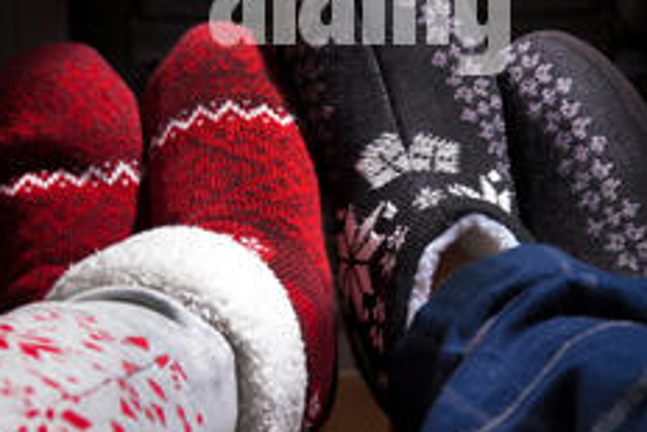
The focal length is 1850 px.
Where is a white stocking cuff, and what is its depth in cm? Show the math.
Pixel: (232, 316)
Edges: (146, 232), (299, 430)
Span in pixels = √((299 - 146)² + (430 - 232)²) = 250 px
Physical span ≈ 13.2 cm
Distance = focal length × physical span / span in pixels = 1850 × 13.2 / 250 = 97.7 cm
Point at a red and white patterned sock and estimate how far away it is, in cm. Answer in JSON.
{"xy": [232, 238], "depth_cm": 110.2}
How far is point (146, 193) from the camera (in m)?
1.244
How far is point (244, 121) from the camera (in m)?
1.240
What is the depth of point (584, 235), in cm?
120.4
